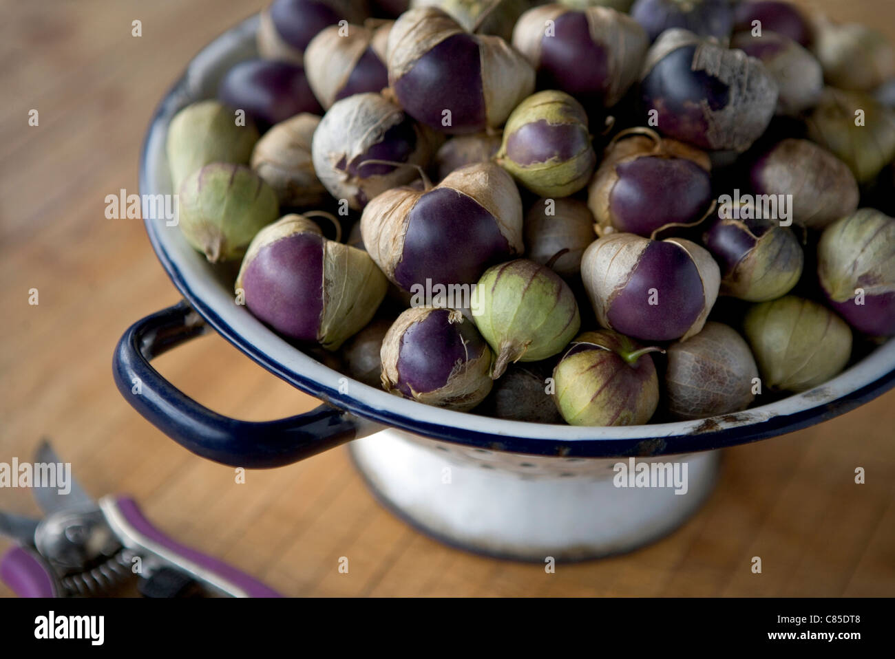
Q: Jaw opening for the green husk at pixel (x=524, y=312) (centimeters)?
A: ~3.1 centimeters.
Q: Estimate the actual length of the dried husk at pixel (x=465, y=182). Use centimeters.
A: ~4.8 centimeters.
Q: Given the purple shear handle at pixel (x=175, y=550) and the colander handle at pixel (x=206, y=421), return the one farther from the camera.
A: The purple shear handle.
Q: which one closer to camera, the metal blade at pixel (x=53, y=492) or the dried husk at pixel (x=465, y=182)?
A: The dried husk.
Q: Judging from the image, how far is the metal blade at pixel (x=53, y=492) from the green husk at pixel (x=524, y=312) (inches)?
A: ~7.6 inches.
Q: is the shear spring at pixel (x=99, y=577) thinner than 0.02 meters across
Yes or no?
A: Yes.
